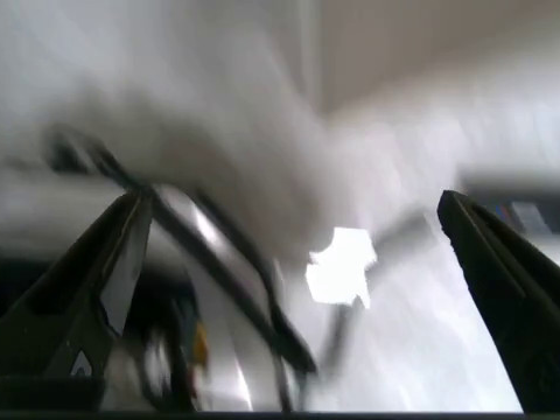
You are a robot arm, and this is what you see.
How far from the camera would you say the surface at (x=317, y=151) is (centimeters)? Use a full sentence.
The surface at (x=317, y=151) appears at a camera distance of 65.8 cm.
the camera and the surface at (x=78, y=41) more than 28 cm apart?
Yes
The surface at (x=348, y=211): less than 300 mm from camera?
No
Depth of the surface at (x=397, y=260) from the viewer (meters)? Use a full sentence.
From where the picture was taken, the surface at (x=397, y=260) is about 0.680 m away.
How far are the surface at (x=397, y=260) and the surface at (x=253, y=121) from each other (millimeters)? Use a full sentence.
The surface at (x=397, y=260) and the surface at (x=253, y=121) sit about 351 mm from each other.
